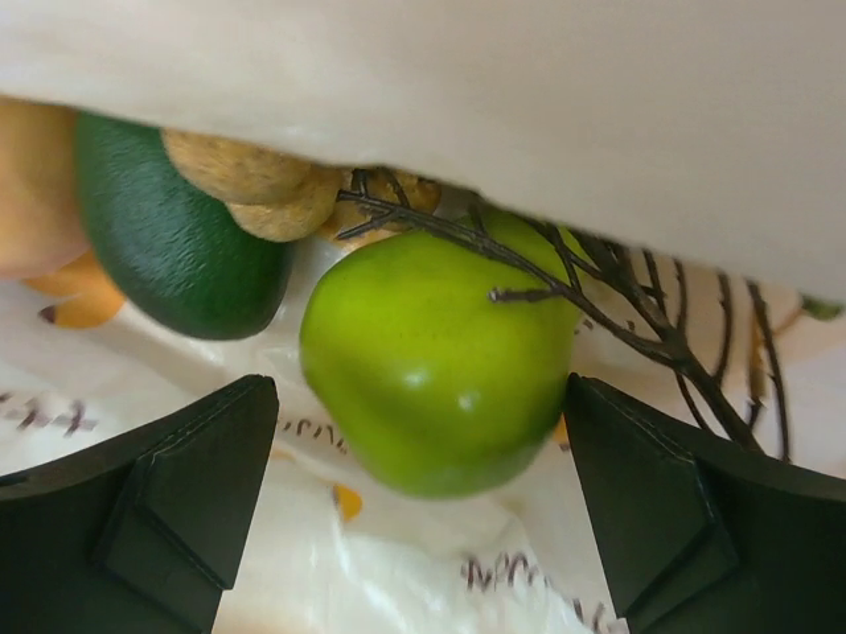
Q: quick one: x, y, z of the dark branching twig from the camera in centimeters? axes x right, y up, z backward.
A: (6.3, -0.8, -12.8)
Q: from the fingertips to the green apple, what's the x, y, z offset in centimeters? axes are x right, y up, z backward.
A: (0.5, 0.8, 3.0)
